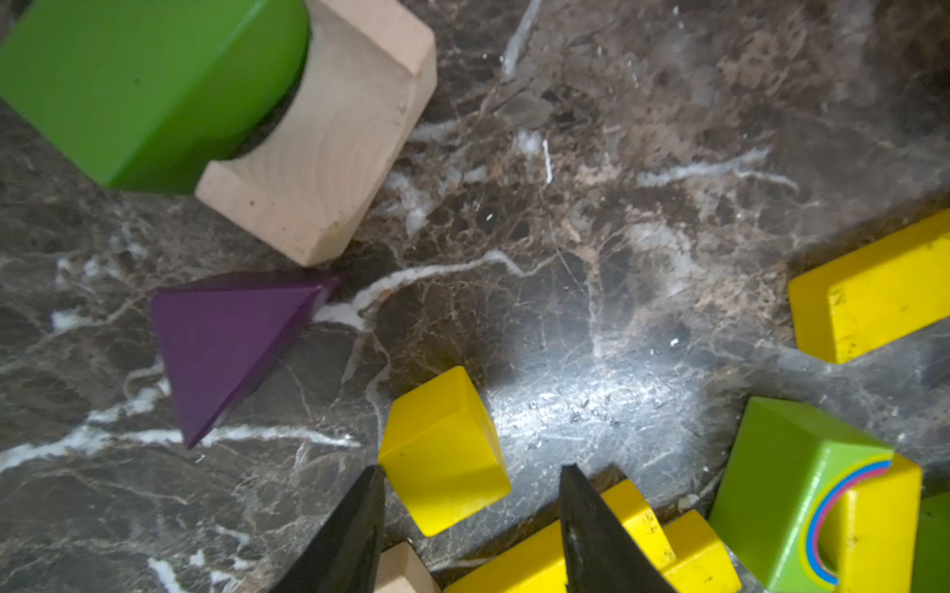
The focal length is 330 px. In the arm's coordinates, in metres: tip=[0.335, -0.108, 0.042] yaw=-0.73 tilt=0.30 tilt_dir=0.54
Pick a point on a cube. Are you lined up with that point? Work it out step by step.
Cube: pixel (444, 451)
Where the gripper would land: (471, 481)
Gap right in the picture: about -0.007 m
Gap up in the picture: about 0.008 m
Picture right, in the arm's axes = (cos(yaw), sin(yaw)) = (cos(-0.73), sin(-0.73)) = (0.745, -0.667)
Picture up, in the arm's axes = (-sin(yaw), cos(yaw)) = (0.667, 0.745)
Move = gap right * picture right + gap up * picture up = -0.007 * (0.745, -0.667) + 0.008 * (0.667, 0.745) = (0.000, 0.011) m
New position = tip + move = (0.335, -0.108) + (0.000, 0.011) = (0.335, -0.097) m
Distance to move = sqrt(0.000^2 + 0.011^2) = 0.011 m
Lined up (within 0.02 m)? 0.011 < 0.02, so yes
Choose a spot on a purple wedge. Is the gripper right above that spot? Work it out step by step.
Purple wedge: pixel (226, 344)
Where the gripper would land: (471, 481)
Gap right in the picture: about -0.062 m
Gap up in the picture: about 0.040 m
Picture right, in the arm's axes = (cos(yaw), sin(yaw)) = (cos(-0.73), sin(-0.73)) = (0.745, -0.667)
Picture up, in the arm's axes = (-sin(yaw), cos(yaw)) = (0.667, 0.745)
Move = gap right * picture right + gap up * picture up = -0.062 * (0.745, -0.667) + 0.040 * (0.667, 0.745) = (-0.020, 0.071) m
New position = tip + move = (0.335, -0.108) + (-0.020, 0.071) = (0.315, -0.037) m
Distance to move = sqrt((-0.020)^2 + 0.071^2) = 0.074 m
Lined up (within 0.02 m)? 0.074 >= 0.02, so no
